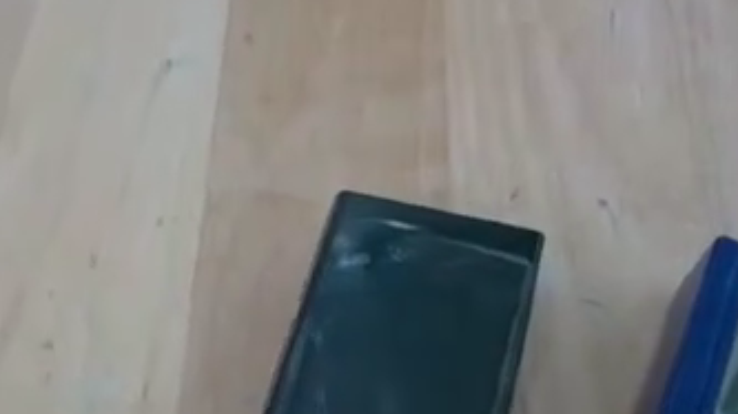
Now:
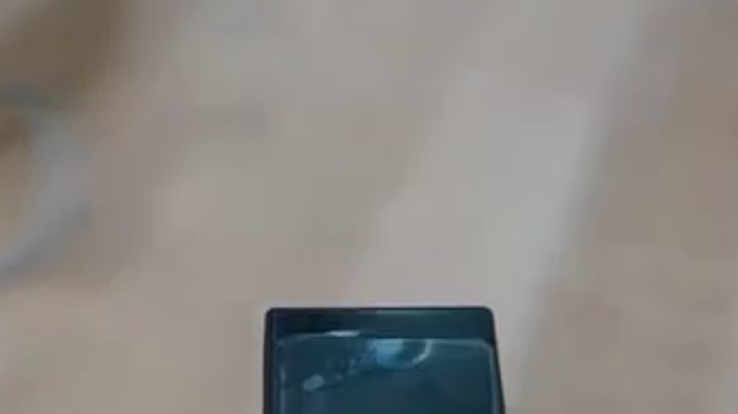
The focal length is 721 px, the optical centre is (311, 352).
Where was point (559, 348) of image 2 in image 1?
[244, 279]
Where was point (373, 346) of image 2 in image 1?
moved
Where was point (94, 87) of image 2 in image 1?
out of view
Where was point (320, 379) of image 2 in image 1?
moved
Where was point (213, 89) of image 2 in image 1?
out of view
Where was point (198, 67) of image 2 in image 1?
out of view
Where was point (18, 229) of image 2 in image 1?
out of view
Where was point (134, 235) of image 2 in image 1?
out of view
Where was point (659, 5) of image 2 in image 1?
out of view
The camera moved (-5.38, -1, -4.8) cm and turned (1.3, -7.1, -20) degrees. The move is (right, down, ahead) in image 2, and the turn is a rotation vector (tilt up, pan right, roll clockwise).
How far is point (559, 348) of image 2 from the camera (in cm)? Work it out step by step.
Same point in image 1: (244, 279)
Lens distortion: small
Corrected for the turn = (244, 279) rotated by (-1.3, 7.1, 20) degrees = (358, 292)
Parallax in x = 358 − 559 = -201 px
Pixels from centre = 358 − 311 = 47 px
Depth = (focal length × move right − pixels from centre × move ahead) / parallax = (721 × (-5.38) − 47 × (-4.8)) / (-201) = (-3878.98 − (-225.6)) / (-201) = -3653.38 / (-201) = 18.2 cm
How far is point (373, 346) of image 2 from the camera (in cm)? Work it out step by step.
Same point in image 1: it moved, so can't triangulate
Estimated depth ≈ 10.0 cm
